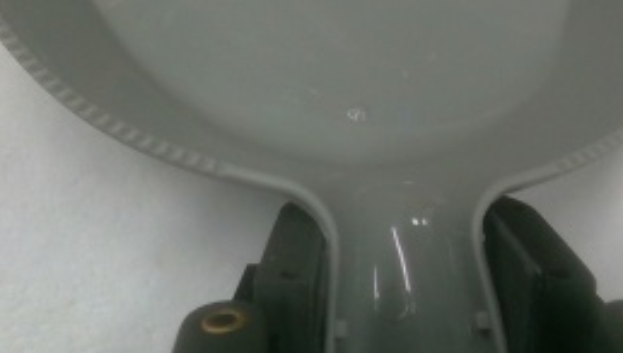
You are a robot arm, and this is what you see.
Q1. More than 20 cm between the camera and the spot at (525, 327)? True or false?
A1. false

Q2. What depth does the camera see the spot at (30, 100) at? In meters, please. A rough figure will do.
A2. 0.13

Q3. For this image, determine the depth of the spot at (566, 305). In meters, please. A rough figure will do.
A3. 0.07

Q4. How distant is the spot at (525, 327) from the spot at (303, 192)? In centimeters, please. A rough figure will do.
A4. 4

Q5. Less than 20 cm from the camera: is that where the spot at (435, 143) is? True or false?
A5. true

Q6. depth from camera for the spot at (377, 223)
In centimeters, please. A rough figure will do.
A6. 9

